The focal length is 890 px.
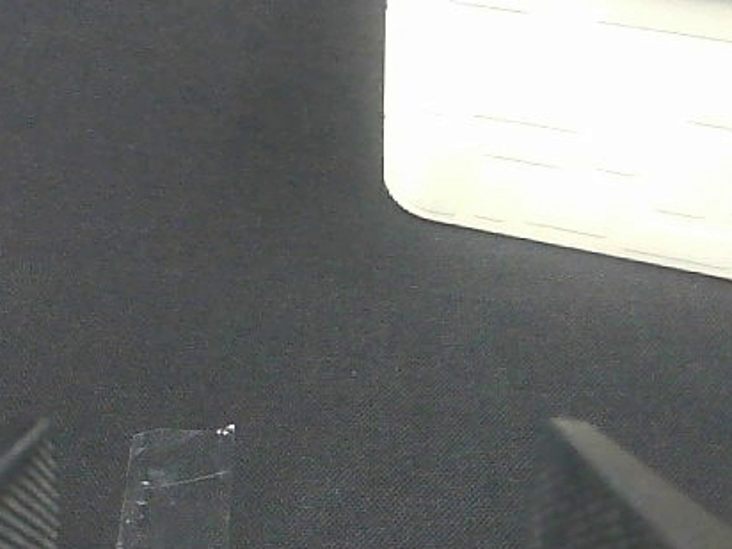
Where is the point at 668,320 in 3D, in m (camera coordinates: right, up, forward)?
(0.138, -0.021, 0.422)

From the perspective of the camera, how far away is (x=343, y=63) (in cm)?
51.2

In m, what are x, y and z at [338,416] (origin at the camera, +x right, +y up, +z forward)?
(-0.012, -0.060, 0.378)

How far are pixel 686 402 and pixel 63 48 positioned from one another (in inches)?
14.85

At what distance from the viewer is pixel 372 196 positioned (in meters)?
0.453

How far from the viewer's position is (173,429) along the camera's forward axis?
368mm

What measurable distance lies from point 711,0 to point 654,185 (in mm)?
96

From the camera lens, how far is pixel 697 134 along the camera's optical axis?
0.368 metres

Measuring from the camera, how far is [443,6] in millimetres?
345

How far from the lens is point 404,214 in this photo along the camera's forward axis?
1.470ft

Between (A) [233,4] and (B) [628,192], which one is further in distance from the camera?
(A) [233,4]

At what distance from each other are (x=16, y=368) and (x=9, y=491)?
0.303 m

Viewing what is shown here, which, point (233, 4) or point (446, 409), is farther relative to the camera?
point (233, 4)

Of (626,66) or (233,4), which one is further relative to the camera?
(233,4)

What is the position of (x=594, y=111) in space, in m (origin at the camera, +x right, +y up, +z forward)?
(0.092, 0.066, 0.369)

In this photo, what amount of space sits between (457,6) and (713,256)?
17.6 cm

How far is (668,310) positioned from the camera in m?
0.426

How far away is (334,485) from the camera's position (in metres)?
0.359

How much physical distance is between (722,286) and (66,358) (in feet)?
0.997

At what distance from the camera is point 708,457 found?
0.382m

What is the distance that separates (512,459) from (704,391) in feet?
0.307
